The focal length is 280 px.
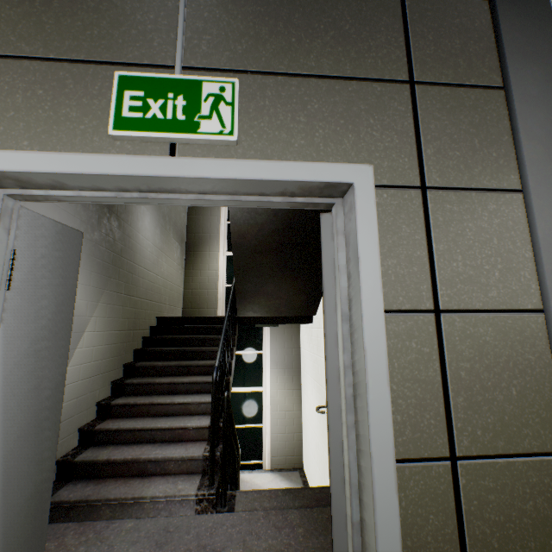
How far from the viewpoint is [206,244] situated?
24.1 ft

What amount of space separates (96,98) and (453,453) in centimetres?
186

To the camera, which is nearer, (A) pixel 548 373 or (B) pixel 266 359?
(A) pixel 548 373

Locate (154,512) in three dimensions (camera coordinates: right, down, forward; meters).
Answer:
(-1.01, 1.98, 2.31)

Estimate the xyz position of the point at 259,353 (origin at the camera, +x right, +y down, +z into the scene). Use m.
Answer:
(-0.43, 1.99, 7.12)

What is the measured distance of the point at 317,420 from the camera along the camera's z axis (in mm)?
5105

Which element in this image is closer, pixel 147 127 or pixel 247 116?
pixel 147 127

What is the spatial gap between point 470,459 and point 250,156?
53.2 inches

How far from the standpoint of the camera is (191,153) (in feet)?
3.52

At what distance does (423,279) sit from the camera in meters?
1.05

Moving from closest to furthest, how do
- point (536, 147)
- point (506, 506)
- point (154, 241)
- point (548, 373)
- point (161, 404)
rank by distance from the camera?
point (506, 506) < point (548, 373) < point (536, 147) < point (161, 404) < point (154, 241)

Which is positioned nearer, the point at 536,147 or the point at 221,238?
the point at 536,147

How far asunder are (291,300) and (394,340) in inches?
154

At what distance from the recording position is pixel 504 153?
1184mm

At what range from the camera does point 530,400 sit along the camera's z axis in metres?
1.00

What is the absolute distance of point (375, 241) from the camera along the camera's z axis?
3.34ft

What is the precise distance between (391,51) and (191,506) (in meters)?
3.39

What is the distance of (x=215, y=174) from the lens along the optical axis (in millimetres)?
1015

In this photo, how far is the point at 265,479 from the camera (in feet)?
19.8

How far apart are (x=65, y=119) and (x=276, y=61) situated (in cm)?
87

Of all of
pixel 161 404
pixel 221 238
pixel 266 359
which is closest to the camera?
pixel 161 404

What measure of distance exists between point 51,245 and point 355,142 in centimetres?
149

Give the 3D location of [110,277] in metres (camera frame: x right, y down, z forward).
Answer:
(-2.10, 0.02, 3.50)
